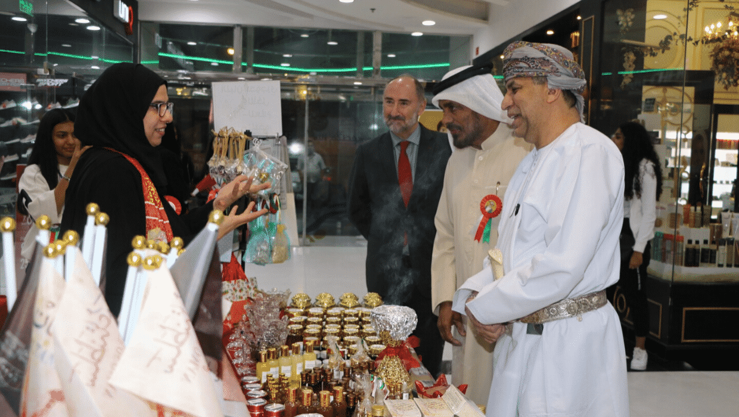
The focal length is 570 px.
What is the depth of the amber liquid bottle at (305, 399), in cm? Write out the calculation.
Endpoints: (304, 388), (306, 413)
Actual size ≈ 7.1 cm
Size in pixels = sqrt((306 - 304)^2 + (413 - 388)^2) = 25 px
Distance = focal length * actual size / size in pixels = 570 * 7.1 / 25 = 161.9 cm
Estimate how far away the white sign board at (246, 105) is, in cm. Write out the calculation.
Endpoints: (212, 108), (281, 108)
Actual size ≈ 33.9 cm
Size in pixels = 281 - 212 = 69 px
Distance = focal length * actual size / size in pixels = 570 * 33.9 / 69 = 280.0 cm
